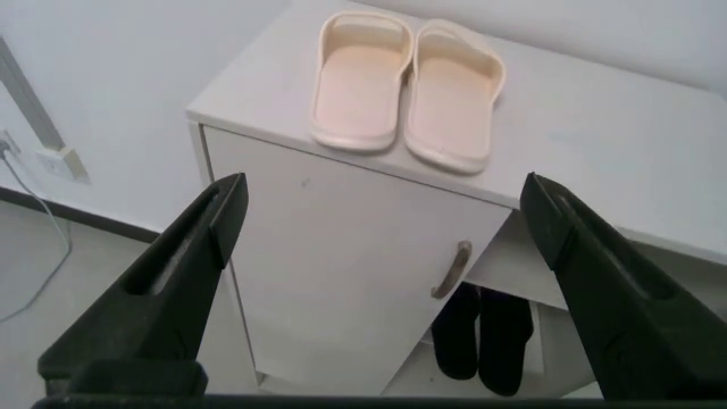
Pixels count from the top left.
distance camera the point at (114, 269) About 850 millimetres
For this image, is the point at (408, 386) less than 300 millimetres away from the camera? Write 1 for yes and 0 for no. 0
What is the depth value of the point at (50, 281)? About 885 millimetres
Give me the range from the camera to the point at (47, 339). About 815 millimetres
